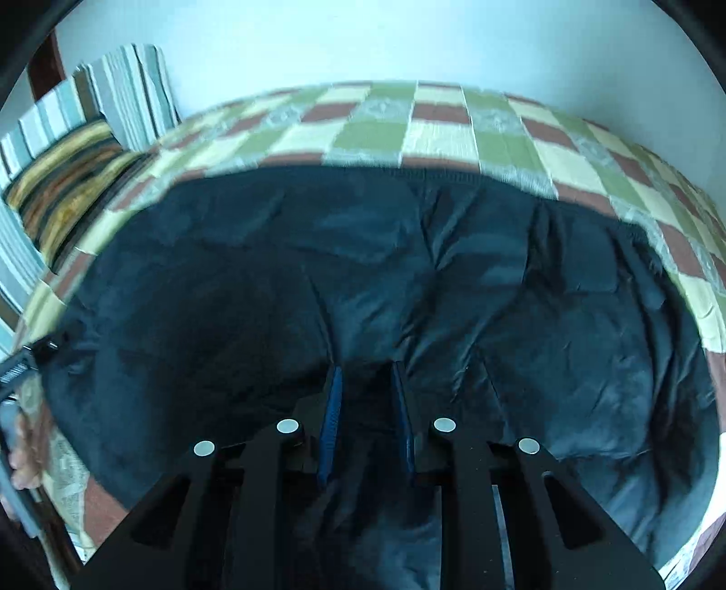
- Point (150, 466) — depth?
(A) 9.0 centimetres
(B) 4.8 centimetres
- A
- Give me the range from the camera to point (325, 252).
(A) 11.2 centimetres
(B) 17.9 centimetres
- B
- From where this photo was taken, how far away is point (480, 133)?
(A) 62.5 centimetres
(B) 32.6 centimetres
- B
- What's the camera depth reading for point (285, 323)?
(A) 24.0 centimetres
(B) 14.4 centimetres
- B
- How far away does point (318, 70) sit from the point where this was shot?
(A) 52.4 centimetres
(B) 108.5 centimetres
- A
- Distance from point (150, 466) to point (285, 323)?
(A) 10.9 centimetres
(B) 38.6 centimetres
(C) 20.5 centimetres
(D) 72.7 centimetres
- A
